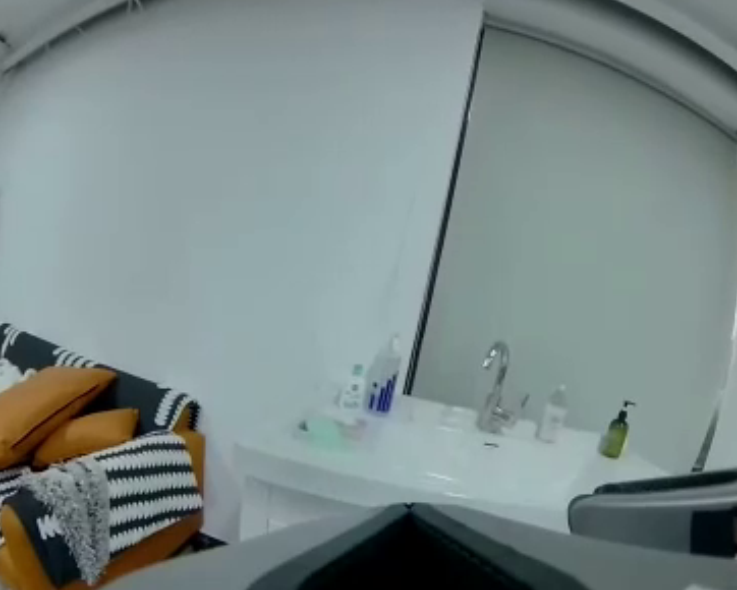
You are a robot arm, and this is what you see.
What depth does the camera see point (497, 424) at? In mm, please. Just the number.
752
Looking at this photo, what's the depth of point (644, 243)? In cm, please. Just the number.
101.9
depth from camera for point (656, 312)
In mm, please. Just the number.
969
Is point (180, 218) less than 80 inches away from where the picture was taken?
yes
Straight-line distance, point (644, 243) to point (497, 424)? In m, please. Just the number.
1.044
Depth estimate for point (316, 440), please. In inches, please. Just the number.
19.6
